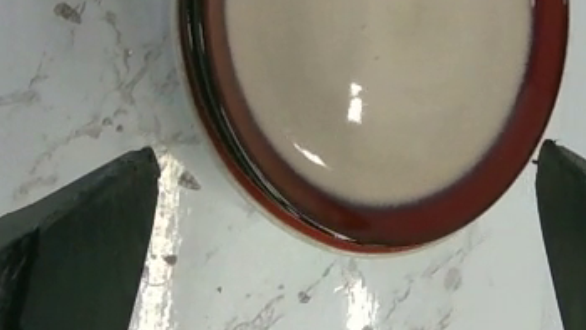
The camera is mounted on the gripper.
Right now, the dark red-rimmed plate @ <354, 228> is 0.129 metres from the gripper tips.
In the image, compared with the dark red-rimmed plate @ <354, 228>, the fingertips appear higher.
